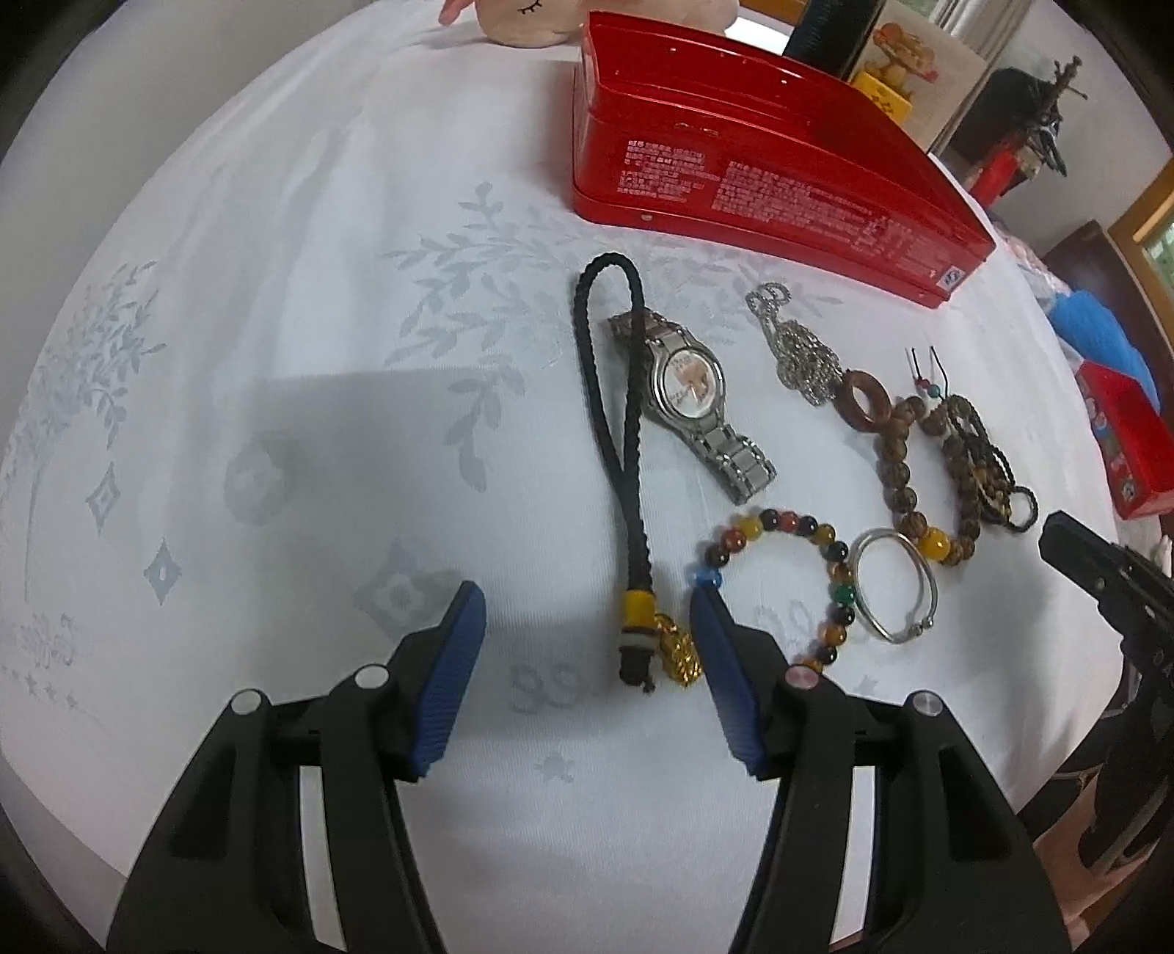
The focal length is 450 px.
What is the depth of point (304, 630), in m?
0.113
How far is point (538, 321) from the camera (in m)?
0.159
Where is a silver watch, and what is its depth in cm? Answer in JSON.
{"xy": [687, 382], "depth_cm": 14.7}
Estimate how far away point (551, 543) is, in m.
0.134
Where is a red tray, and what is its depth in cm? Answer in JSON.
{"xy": [711, 137], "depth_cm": 13.6}
